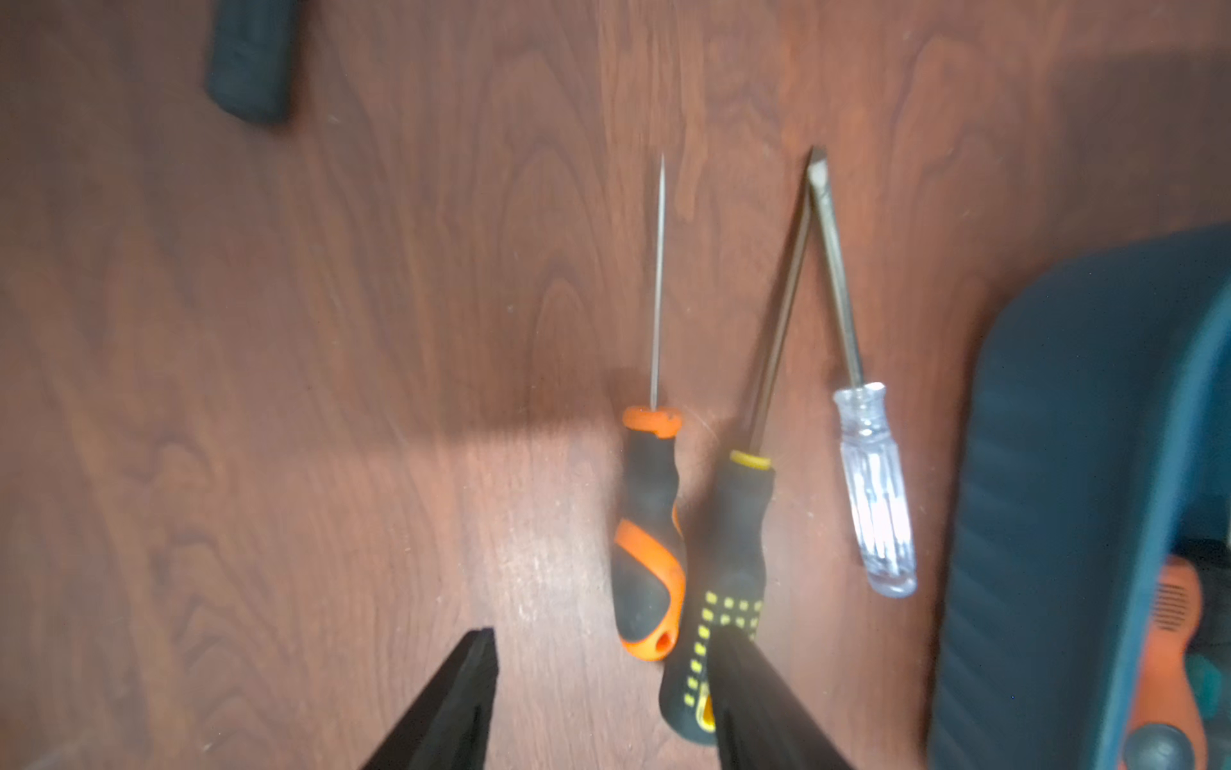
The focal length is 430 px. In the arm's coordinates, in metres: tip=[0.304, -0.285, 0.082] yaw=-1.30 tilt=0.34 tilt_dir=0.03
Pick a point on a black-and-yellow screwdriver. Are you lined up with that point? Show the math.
Black-and-yellow screwdriver: pixel (726, 566)
Spot straight below the gripper: (594, 502)
Offset right in the picture ≈ 0.044 m
Offset up in the picture ≈ -0.014 m
Picture right, in the arm's axes = (cos(yaw), sin(yaw)) = (cos(-1.30), sin(-1.30)) = (0.267, -0.964)
Picture up, in the arm's axes = (-sin(yaw), cos(yaw)) = (0.964, 0.267)
Move = offset right × picture right + offset up × picture up = 0.044 × (0.267, -0.964) + (-0.014) × (0.964, 0.267) = (-0.002, -0.046) m
New position = tip + move = (0.304, -0.285) + (-0.002, -0.046) = (0.302, -0.331) m
Length of the move = √((-0.002)² + (-0.046)²) = 0.046 m
Lined up (within 0.02 m)? 0.046 ≥ 0.02, so no
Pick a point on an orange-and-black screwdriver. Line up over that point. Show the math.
Orange-and-black screwdriver: pixel (651, 532)
Spot straight below the gripper: (594, 502)
Offset right in the picture ≈ 0.018 m
Offset up in the picture ≈ -0.003 m
Picture right, in the arm's axes = (cos(yaw), sin(yaw)) = (cos(-1.30), sin(-1.30)) = (0.267, -0.964)
Picture up, in the arm's axes = (-sin(yaw), cos(yaw)) = (0.964, 0.267)
Move = offset right × picture right + offset up × picture up = 0.018 × (0.267, -0.964) + (-0.003) × (0.964, 0.267) = (0.002, -0.018) m
New position = tip + move = (0.304, -0.285) + (0.002, -0.018) = (0.306, -0.303) m
Length of the move = √(0.002² + (-0.018)²) = 0.018 m
Lined up to begin with (within 0.02 m)? 0.018 < 0.02, so yes
